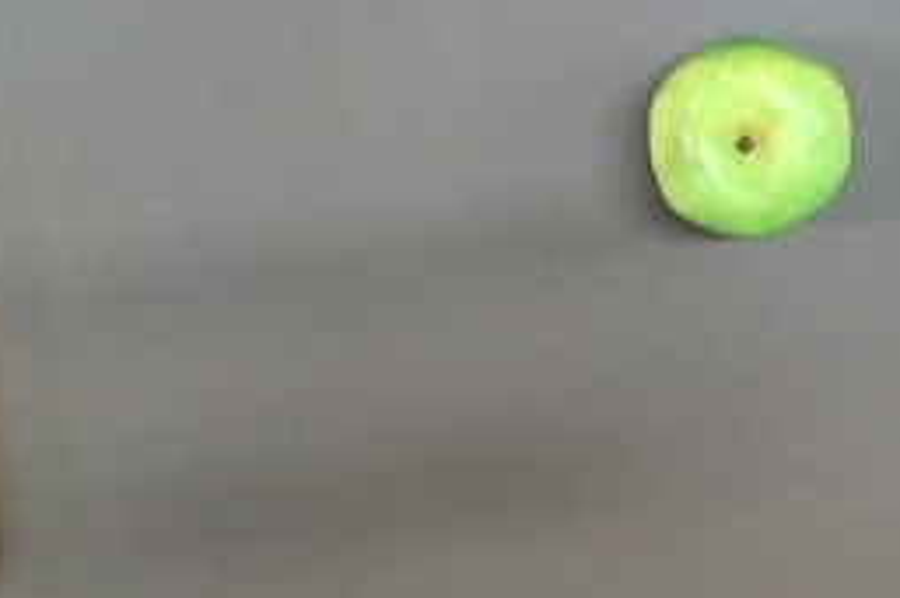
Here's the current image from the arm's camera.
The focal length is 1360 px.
* **the apple @ (744, 120) grip opening:** 2.9 inches
* **camera depth of the apple @ (744, 120):** 19.2 inches
